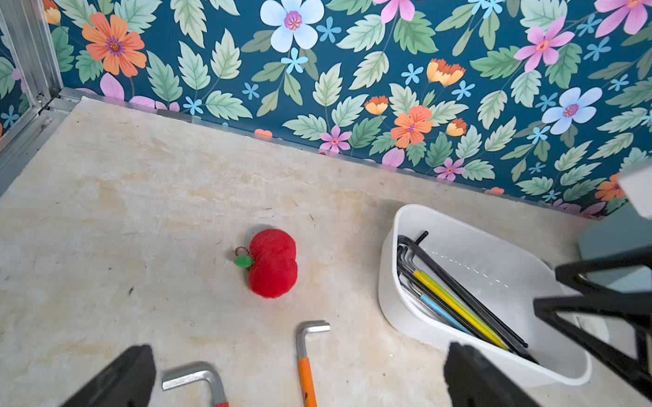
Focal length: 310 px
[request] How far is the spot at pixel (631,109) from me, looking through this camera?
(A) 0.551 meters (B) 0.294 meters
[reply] A
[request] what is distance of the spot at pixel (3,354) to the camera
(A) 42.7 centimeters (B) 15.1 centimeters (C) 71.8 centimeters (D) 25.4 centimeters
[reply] D
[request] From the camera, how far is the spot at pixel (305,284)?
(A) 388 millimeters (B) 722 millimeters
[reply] A
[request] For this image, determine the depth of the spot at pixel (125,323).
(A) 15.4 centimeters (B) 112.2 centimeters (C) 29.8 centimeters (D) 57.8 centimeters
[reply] C
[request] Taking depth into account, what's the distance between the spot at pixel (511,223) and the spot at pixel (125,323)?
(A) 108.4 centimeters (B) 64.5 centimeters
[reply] B
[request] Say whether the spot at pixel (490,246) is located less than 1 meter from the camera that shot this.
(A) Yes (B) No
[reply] A
